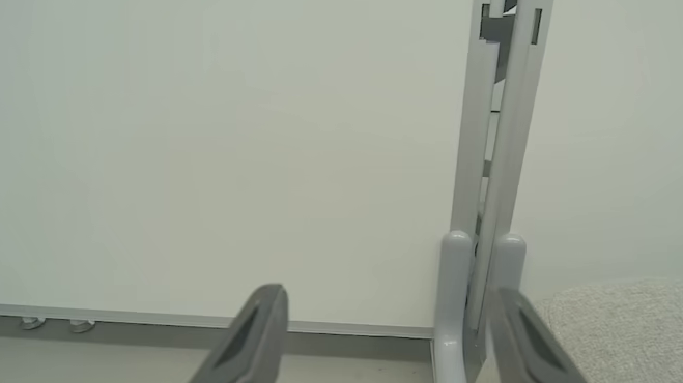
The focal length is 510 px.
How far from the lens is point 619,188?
0.597m

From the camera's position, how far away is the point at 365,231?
2.161 feet

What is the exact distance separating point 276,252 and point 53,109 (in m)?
0.319

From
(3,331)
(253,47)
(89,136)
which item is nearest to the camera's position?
(253,47)

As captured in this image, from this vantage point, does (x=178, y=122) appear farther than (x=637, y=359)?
Yes

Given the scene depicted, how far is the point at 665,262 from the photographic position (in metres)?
0.621

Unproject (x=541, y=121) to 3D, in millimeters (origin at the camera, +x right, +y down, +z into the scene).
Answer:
(228, -79, 583)

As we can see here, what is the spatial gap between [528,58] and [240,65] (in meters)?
0.318

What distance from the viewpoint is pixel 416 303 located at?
68.9cm

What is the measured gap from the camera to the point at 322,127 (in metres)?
0.617

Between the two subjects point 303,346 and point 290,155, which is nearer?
point 290,155

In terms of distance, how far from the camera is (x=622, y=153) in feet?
1.910

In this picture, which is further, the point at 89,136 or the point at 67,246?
the point at 67,246

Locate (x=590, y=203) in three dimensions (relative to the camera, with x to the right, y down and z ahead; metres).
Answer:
(0.303, 0.014, 0.608)

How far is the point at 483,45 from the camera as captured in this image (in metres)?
0.567

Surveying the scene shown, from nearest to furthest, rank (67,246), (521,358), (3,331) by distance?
(521,358)
(67,246)
(3,331)

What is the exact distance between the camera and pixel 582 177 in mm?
598

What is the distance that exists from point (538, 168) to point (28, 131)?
2.054 ft

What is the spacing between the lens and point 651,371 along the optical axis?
9.83 inches

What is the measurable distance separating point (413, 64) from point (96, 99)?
0.375m

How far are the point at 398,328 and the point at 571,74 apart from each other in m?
0.394

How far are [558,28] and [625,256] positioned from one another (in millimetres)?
296

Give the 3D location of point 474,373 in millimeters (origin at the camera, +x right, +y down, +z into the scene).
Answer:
(174, 239, 638)
